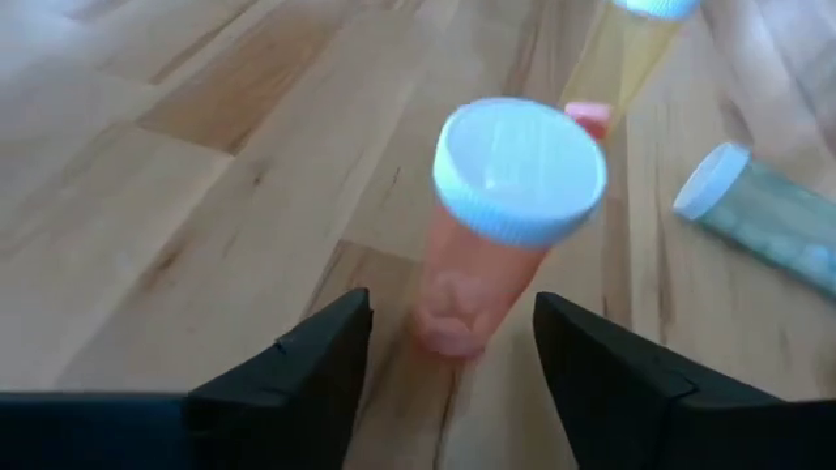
Toward which side of the picture must the yellow bottle @ column 636, row 26 be pushed to come into line with the gripper? Answer in JSON. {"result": "left"}
Given the location of the orange-pink medicine bottle @ column 517, row 165, what camera-frame translation (left/right, up/down, forward/back) would bring the yellow bottle @ column 636, row 26 to it? Measure in centimeters. Use signs: + is right and down and forward. Answer in JSON. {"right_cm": -4.7, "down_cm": 4.9, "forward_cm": -5.6}
